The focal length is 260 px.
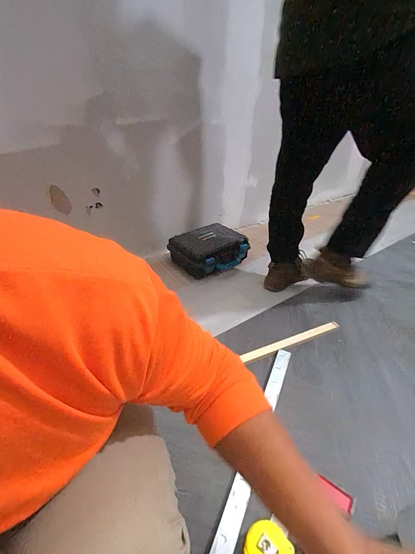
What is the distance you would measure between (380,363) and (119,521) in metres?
0.86

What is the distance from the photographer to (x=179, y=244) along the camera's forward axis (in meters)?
1.19

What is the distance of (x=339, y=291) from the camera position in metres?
1.03

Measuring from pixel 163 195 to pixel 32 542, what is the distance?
1605 mm

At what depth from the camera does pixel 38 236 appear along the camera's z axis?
0.694ft

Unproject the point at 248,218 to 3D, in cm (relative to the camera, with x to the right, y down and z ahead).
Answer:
(27.4, -39.1, 173.8)

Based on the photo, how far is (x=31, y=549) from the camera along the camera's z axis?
20.2 cm

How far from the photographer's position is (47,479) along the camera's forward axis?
205mm

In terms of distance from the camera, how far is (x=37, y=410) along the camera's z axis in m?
0.17

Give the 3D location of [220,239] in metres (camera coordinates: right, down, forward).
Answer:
(0.061, -0.180, 1.248)

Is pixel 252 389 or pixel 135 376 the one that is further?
pixel 252 389

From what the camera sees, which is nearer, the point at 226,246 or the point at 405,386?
the point at 405,386

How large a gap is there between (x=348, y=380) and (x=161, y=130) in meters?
1.35

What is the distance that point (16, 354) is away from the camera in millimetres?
160

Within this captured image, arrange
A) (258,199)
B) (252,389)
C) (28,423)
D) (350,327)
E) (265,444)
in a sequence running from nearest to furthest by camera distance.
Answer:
(28,423)
(265,444)
(252,389)
(350,327)
(258,199)

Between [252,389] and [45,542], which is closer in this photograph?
[45,542]

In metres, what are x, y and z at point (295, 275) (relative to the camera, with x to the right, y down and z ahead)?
(0.369, -0.006, 1.092)

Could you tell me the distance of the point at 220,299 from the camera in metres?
1.04

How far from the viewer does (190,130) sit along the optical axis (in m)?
1.29

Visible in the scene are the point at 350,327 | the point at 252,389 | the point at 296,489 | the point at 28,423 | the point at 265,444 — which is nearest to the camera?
the point at 28,423

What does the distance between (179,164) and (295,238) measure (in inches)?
32.44

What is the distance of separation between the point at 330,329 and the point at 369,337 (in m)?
0.14

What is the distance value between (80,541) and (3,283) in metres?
0.22
